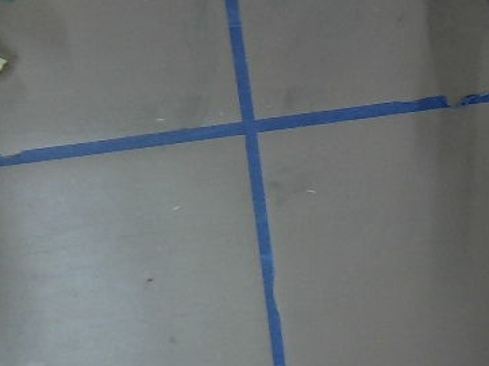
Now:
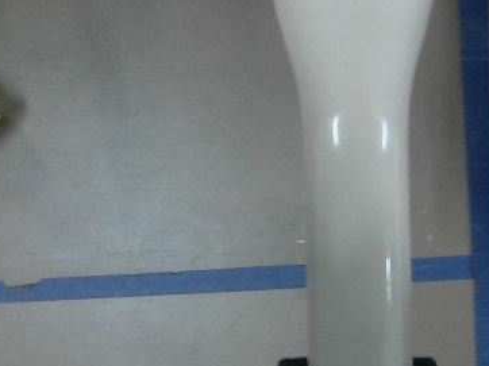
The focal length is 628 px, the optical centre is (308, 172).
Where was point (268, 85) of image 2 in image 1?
[139, 42]
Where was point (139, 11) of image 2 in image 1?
[77, 9]
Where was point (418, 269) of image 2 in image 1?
[217, 131]
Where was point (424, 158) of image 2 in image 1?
[215, 74]
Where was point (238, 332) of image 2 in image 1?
[129, 173]
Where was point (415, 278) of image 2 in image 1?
[216, 136]
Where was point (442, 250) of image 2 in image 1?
[228, 120]
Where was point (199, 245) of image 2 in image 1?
[107, 125]
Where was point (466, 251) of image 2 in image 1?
[239, 120]
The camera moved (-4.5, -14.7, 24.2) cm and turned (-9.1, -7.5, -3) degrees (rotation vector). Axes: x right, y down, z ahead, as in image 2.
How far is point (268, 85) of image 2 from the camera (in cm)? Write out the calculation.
Same point in image 1: (139, 42)
Lens distortion: small
With the camera's turn undone = (139, 42) rotated by (9.1, 7.5, 3) degrees = (229, -69)
Shift in y = -69 - 85 = -154 px
Pixels from centre = -69 - 172 = -241 px
Depth = (focal length * move down - pixels from centre * move ahead) / shift = (628 * (-14.7) - (-241) * 24.2) / (-154) = (-9231.6 - (-5832.2)) / (-154) = -3399.4 / (-154) = 22.1 cm
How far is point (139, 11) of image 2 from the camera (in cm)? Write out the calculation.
Same point in image 1: (77, 9)
Lens distortion: small
With the camera's turn undone = (77, 9) rotated by (9.1, 7.5, 3) degrees = (168, -105)
Shift in y = -105 - 11 = -116 px
Pixels from centre = -105 - 172 = -277 px
Depth = (focal length * move down - pixels from centre * move ahead) / shift = (628 * (-14.7) - (-277) * 24.2) / (-116) = (-9231.6 - (-6703.4)) / (-116) = -2528.2 / (-116) = 21.8 cm
